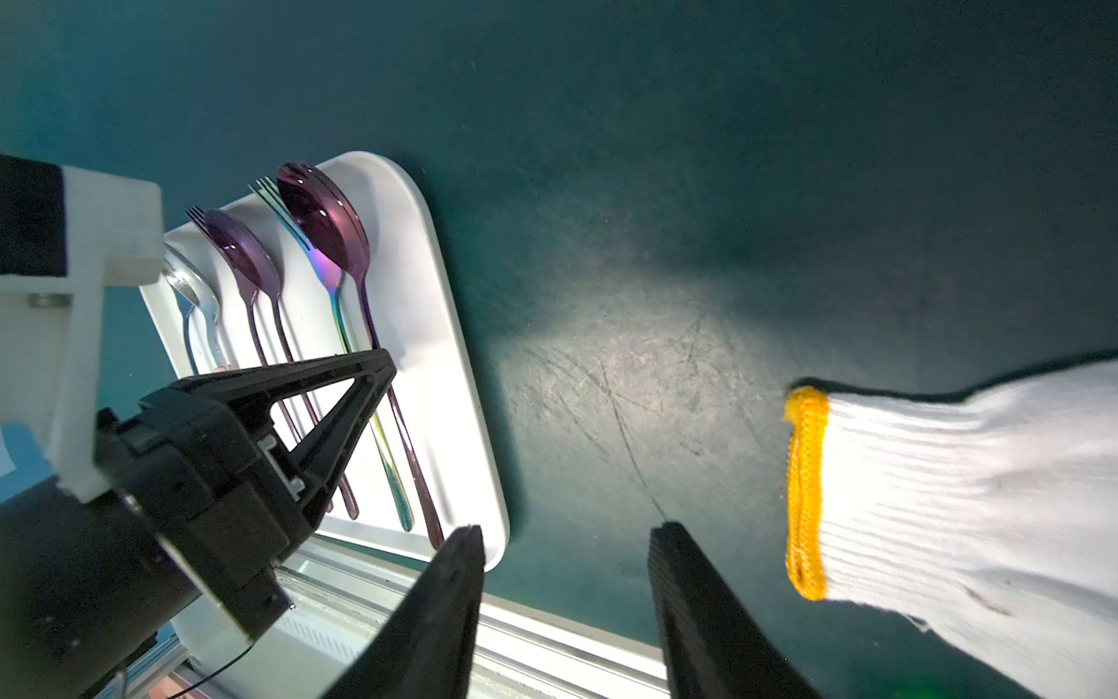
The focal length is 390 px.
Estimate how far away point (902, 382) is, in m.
0.13
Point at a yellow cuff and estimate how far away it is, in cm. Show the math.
Pixel: (805, 409)
Edge pixels: (803, 596), (807, 387)
Span in pixels = √((807 - 803)² + (596 - 387)²) = 209 px
True span ≈ 7.7 cm
Depth = focal length · true span / span in pixels = 390 · 7.7 / 209 = 14.4 cm
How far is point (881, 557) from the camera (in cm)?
13.8
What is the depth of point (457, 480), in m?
0.23
